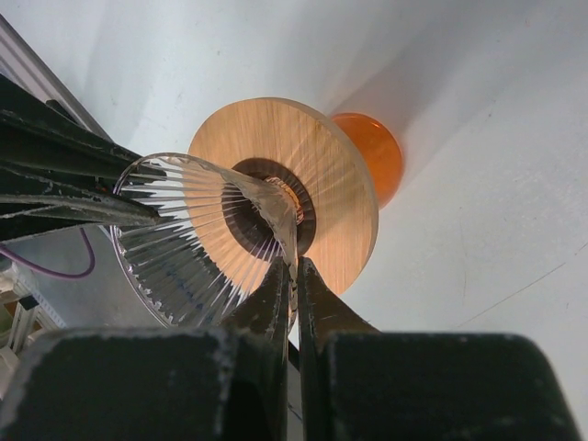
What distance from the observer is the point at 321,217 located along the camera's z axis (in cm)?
18.2

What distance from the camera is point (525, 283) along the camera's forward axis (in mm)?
281

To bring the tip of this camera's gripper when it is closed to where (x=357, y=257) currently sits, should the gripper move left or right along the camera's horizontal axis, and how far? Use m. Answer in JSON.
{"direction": "right", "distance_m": 0.031}

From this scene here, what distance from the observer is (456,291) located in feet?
1.02

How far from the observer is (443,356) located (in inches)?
1.26

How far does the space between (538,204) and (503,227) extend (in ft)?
0.09

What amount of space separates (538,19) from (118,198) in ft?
0.86

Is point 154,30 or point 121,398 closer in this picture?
point 121,398

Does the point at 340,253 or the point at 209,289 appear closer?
the point at 340,253

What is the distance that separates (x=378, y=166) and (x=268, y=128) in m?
0.11

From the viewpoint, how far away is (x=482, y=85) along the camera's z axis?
0.25 m

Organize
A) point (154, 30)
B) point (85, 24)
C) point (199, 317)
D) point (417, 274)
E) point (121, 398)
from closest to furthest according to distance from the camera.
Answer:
point (121, 398) < point (199, 317) < point (417, 274) < point (154, 30) < point (85, 24)

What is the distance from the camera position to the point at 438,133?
0.892 feet

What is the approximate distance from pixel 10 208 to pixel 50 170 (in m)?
0.02

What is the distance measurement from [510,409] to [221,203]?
0.621ft

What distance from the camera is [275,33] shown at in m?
0.30

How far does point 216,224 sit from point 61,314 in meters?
0.71

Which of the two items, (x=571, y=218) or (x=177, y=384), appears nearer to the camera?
(x=177, y=384)

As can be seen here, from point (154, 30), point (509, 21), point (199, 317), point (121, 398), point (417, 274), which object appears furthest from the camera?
point (154, 30)

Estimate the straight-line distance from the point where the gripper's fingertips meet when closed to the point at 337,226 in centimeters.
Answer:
3.9

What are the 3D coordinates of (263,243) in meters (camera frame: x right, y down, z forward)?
(-0.021, 0.012, 0.212)

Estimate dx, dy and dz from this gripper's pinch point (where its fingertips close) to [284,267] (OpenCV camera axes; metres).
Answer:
(-0.004, -0.001, -0.023)

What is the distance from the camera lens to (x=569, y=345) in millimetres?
282

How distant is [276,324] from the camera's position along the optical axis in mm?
80

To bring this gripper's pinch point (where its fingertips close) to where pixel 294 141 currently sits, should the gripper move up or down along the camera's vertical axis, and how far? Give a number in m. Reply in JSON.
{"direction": "up", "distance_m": 0.056}

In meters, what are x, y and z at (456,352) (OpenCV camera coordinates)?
(0.014, 0.012, 0.032)

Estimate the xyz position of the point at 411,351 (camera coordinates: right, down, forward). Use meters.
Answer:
(0.010, 0.012, 0.032)
